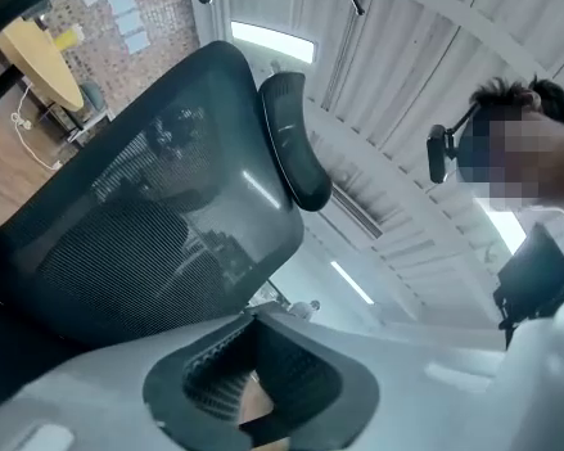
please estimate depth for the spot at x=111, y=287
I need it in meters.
approx. 0.18 m
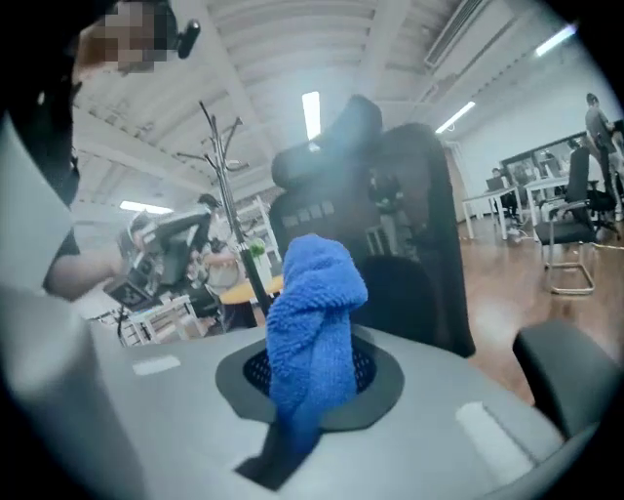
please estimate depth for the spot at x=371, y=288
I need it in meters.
approx. 0.28 m
